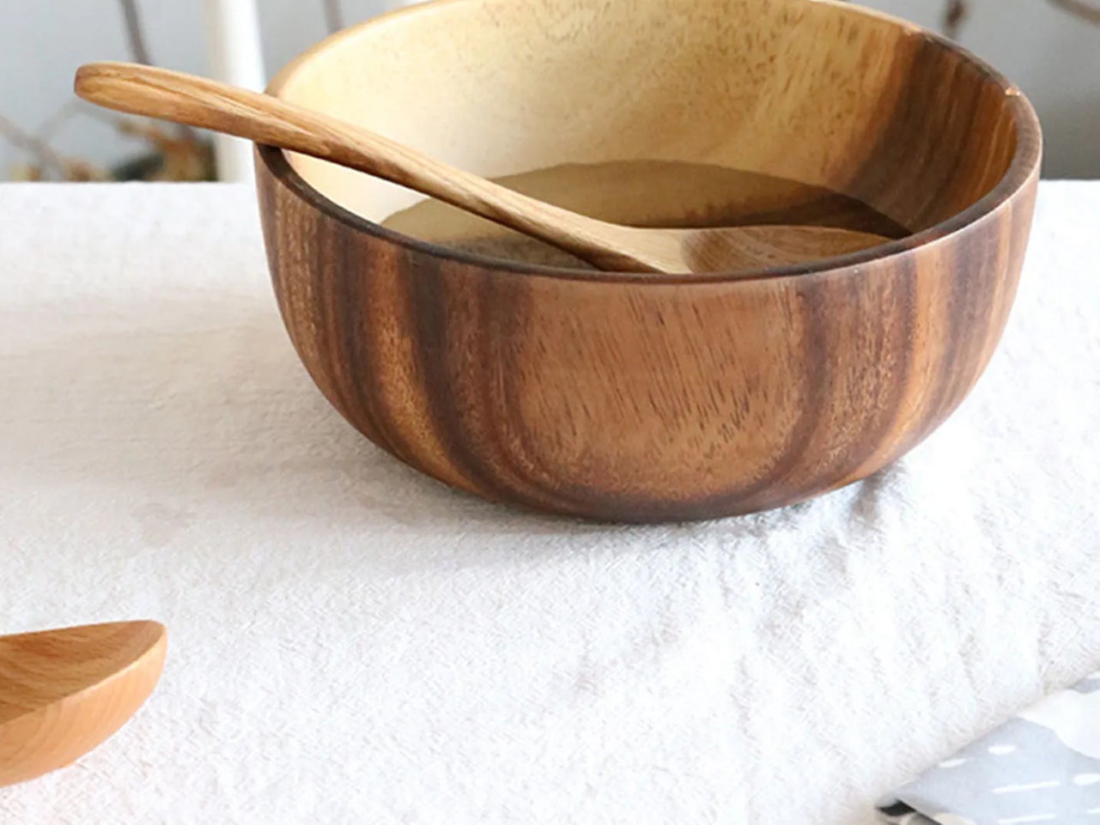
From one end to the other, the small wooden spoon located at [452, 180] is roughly 8.2in.
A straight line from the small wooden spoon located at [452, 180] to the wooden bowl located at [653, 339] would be 3.6in long.
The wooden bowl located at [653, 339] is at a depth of 21.7in.
